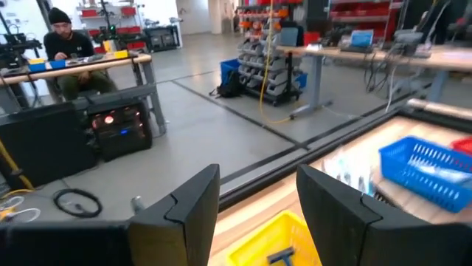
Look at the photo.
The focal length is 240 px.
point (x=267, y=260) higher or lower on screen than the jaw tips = lower
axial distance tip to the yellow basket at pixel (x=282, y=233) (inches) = 6.7
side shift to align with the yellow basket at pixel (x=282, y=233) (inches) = right 2.0
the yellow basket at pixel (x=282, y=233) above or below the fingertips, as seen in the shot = below
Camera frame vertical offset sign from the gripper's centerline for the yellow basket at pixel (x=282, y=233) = down
